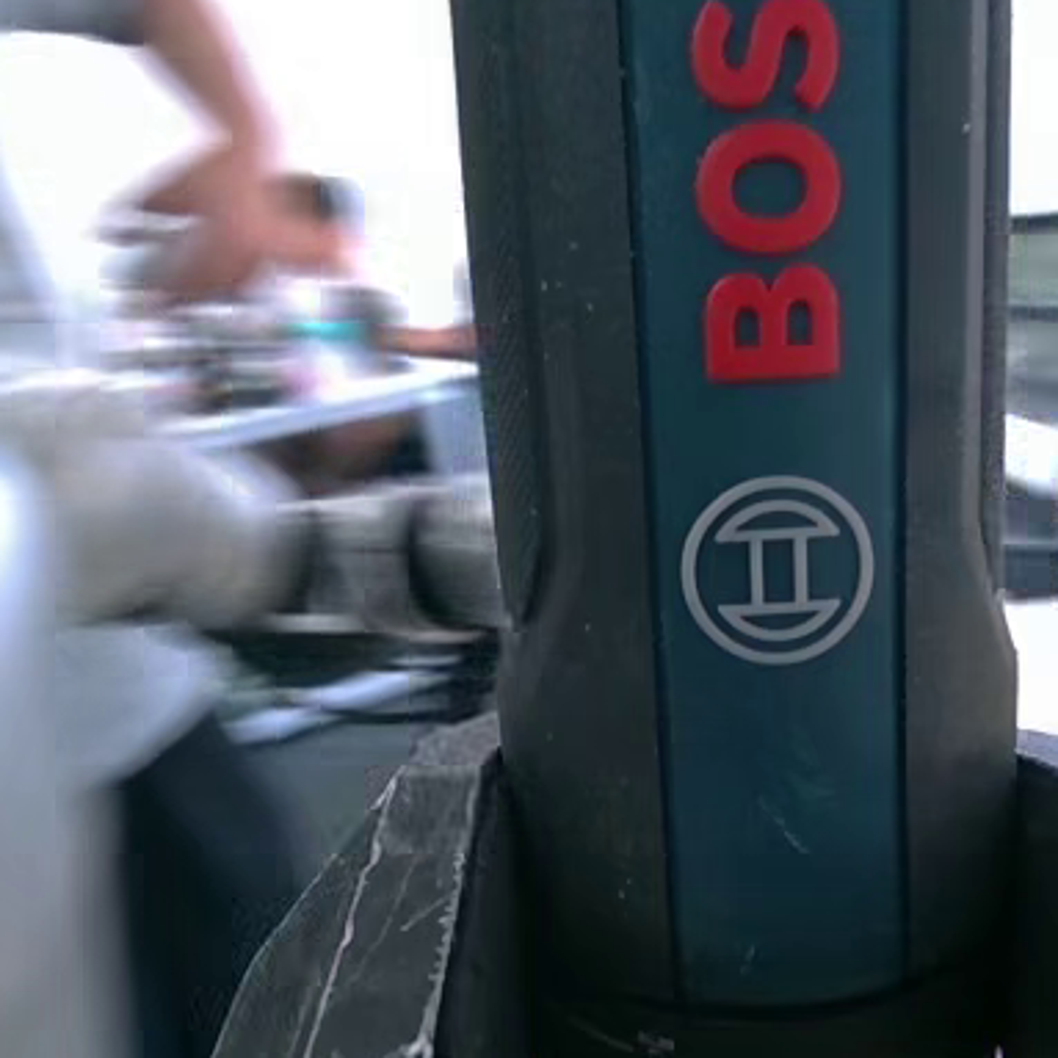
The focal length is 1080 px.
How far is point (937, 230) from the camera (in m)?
0.06
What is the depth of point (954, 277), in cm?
6.3
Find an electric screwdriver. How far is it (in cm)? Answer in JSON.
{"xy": [738, 169], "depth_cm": 6.0}
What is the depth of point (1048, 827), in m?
0.07
